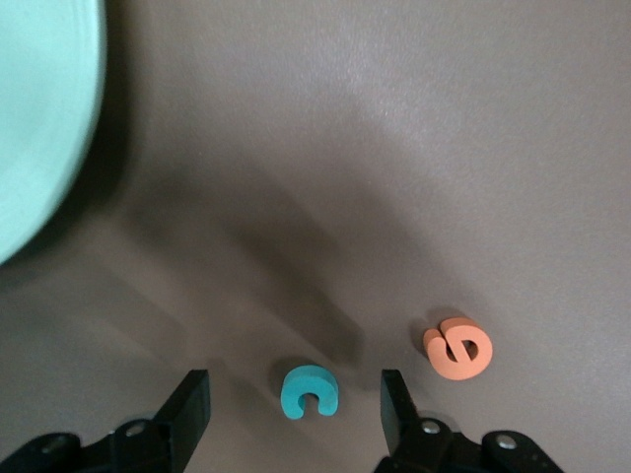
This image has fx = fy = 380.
Operator: how much do we translate the arm in the plane normal to the approach direction to target the green plate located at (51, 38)
Measure in millimeters. Return JSON. Positive means right and up.
Robot: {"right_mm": -77, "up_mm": 131}
